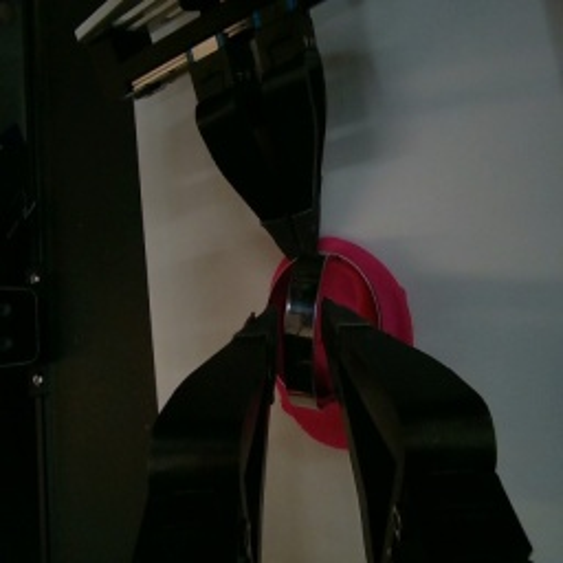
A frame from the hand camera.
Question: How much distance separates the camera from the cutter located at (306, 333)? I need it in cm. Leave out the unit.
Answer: 13.3

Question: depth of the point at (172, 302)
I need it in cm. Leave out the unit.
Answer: 23.7

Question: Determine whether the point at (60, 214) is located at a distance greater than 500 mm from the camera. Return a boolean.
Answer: false

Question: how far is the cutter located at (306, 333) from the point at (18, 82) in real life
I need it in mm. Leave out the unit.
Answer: 312

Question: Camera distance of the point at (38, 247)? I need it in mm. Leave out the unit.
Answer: 276

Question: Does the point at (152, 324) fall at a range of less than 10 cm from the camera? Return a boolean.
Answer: false

